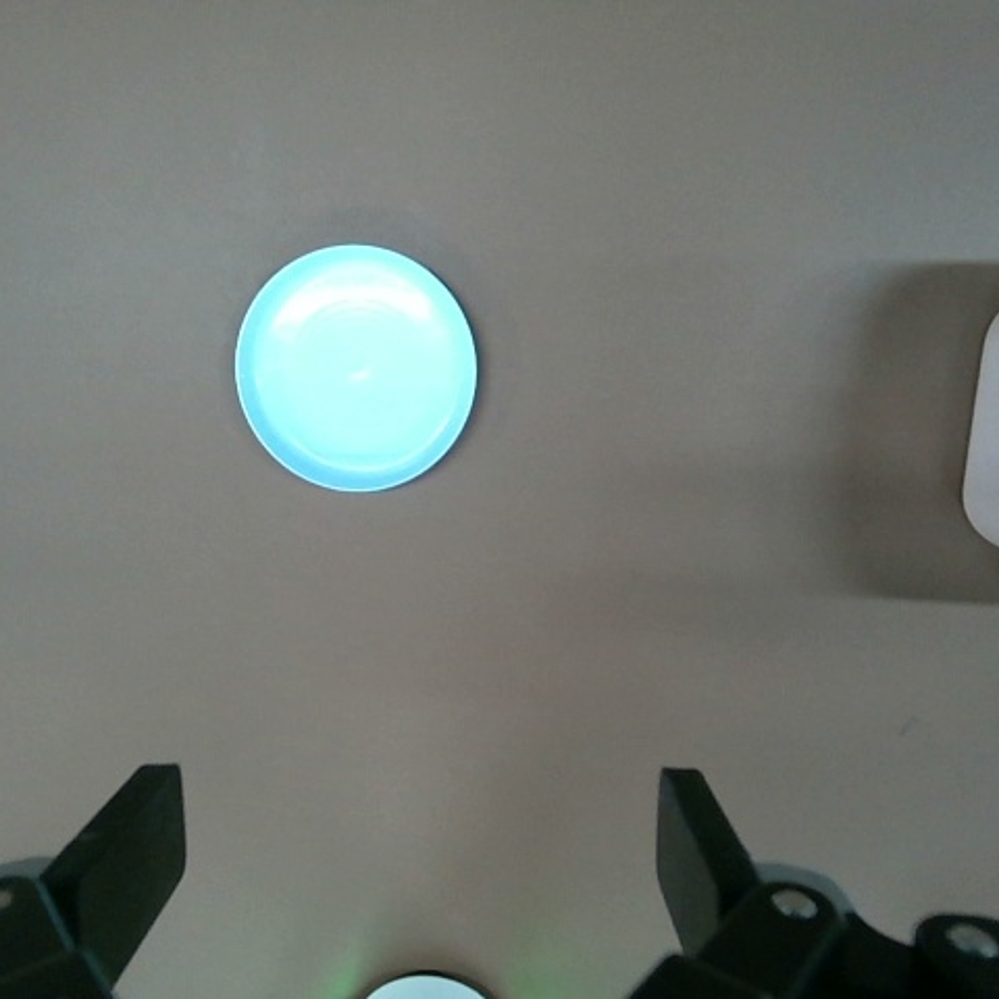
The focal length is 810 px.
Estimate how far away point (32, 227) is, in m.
0.623
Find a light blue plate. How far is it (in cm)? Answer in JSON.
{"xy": [354, 344], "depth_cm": 61.7}
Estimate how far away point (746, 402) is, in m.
0.615
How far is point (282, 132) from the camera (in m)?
0.599
